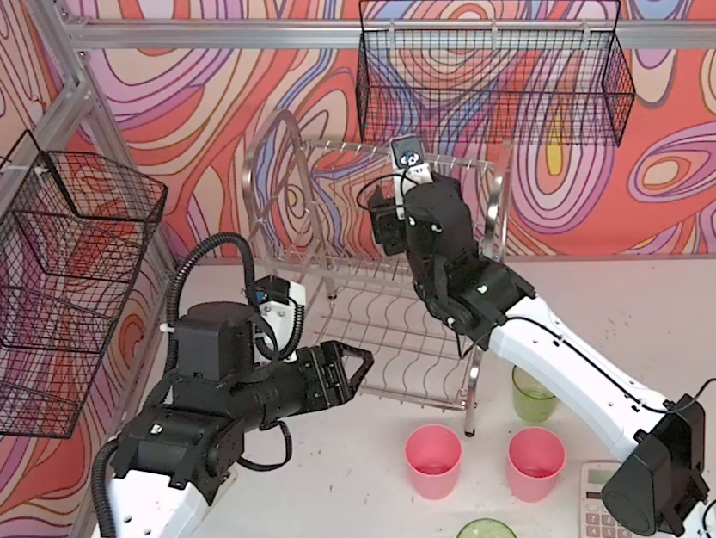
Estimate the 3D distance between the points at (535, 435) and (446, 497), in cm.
16.3
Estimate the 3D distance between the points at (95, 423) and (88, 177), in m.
0.388
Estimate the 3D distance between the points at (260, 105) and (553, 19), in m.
0.483
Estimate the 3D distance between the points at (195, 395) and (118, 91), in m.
0.693
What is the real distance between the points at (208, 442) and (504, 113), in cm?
76.4
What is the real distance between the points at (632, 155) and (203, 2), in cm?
73.5
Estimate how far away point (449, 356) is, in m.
1.027
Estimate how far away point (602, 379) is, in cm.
60.3
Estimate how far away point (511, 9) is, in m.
0.938
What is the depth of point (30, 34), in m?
0.868
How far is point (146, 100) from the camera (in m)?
1.014
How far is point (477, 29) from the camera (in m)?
0.909
